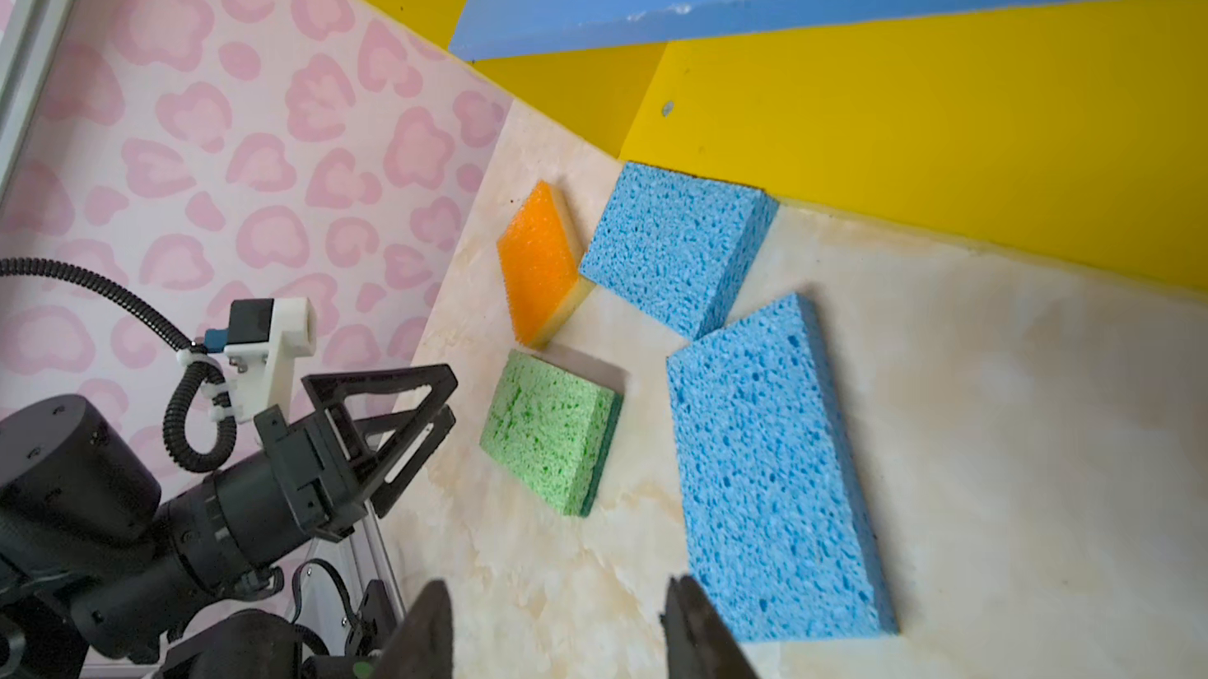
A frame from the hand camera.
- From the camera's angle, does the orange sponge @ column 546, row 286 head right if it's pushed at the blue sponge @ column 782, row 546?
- Yes
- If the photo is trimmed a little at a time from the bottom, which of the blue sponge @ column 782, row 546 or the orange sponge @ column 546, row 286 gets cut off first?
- The blue sponge
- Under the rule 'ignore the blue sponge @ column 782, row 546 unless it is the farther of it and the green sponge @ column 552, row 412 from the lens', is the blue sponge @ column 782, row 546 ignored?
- Yes
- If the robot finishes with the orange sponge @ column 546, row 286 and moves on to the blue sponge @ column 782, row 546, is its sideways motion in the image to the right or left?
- Right
